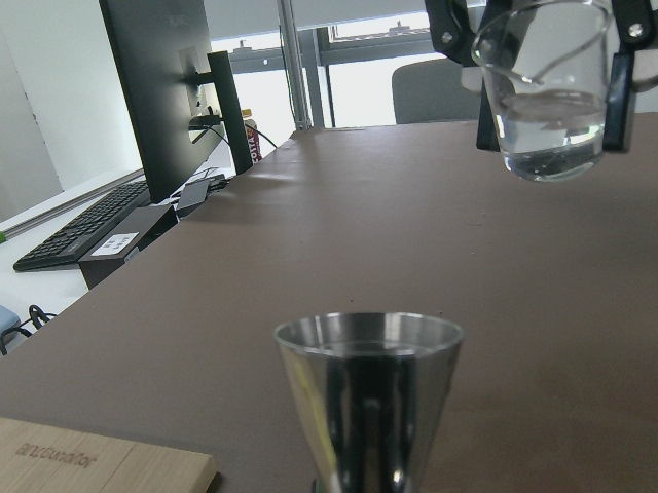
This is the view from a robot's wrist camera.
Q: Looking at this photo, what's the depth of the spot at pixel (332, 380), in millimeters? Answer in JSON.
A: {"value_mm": 108}
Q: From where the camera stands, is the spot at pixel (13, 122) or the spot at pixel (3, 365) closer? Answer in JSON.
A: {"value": "spot at pixel (3, 365)"}
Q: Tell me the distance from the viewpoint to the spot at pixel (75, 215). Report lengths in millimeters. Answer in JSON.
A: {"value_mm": 1194}
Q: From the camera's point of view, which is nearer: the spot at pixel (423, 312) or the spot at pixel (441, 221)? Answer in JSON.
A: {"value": "spot at pixel (423, 312)"}
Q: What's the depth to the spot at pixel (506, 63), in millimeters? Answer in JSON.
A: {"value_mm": 185}
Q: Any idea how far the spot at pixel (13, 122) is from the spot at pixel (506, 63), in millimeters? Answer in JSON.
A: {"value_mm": 2245}
